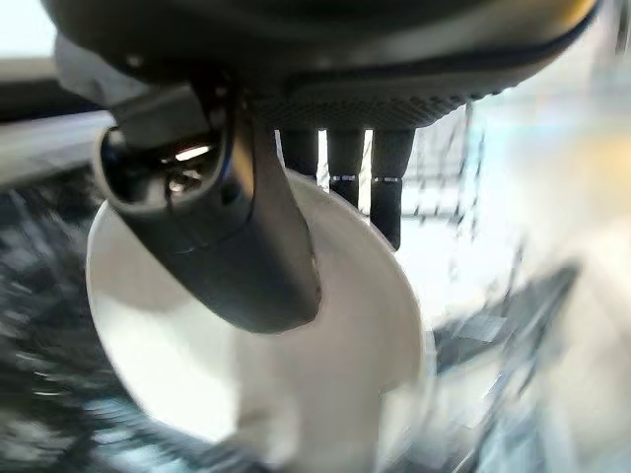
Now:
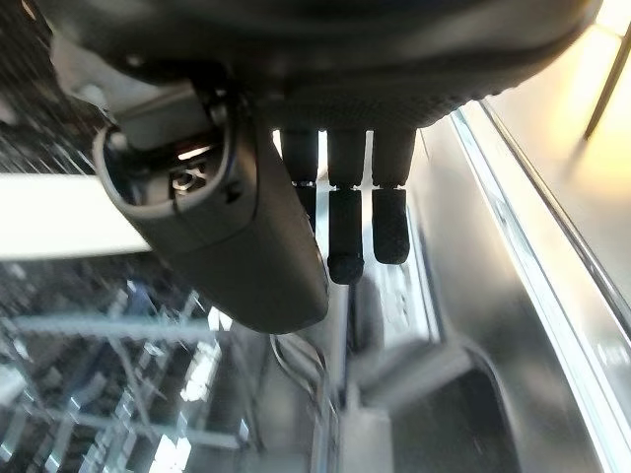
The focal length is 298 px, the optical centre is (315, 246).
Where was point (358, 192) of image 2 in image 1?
moved
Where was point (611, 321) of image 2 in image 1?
out of view
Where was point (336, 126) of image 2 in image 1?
on the gripper
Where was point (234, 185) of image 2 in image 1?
on the gripper
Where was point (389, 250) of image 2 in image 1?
moved
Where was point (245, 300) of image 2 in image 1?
on the gripper
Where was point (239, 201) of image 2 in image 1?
on the gripper
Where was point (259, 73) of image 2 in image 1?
on the gripper
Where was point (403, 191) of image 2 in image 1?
moved
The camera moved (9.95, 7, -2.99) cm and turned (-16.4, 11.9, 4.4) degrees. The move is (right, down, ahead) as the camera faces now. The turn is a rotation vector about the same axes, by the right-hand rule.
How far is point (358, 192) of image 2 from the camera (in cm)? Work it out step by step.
In image 1: it moved, so can't triangulate
Depth: about 13.7 cm
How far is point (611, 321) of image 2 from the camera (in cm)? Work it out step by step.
In image 1: out of view, so can't triangulate
Depth: about 15.0 cm
